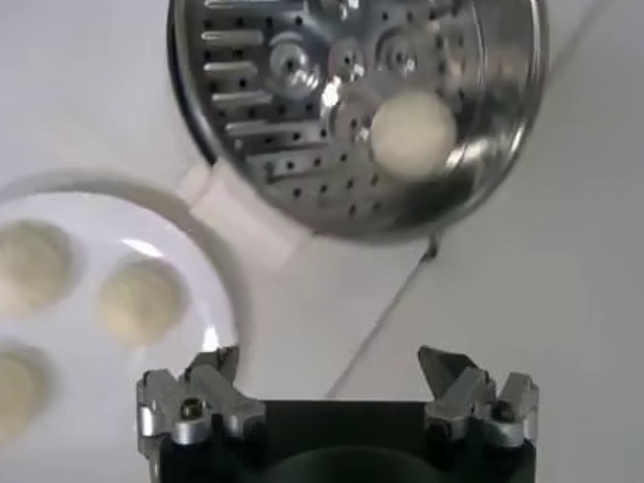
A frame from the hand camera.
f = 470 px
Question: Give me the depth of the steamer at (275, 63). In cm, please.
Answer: 38.3

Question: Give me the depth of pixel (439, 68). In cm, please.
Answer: 43.5

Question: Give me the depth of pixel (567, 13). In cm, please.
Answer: 67.7

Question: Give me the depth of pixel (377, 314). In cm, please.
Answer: 60.3

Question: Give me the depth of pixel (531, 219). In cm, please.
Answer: 68.1

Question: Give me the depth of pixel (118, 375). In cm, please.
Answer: 48.9

